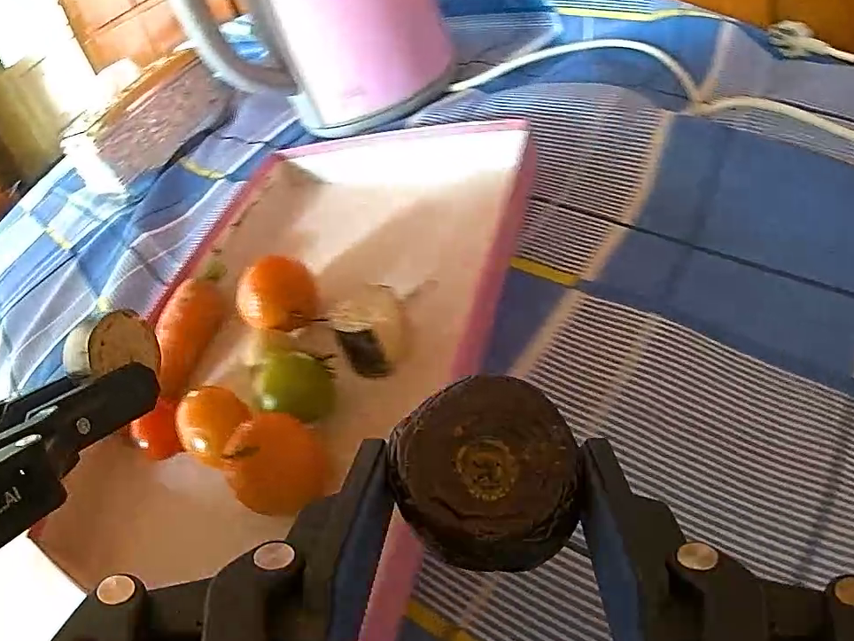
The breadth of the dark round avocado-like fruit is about 1.4 in.
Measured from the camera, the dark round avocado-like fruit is 4.0 in away.
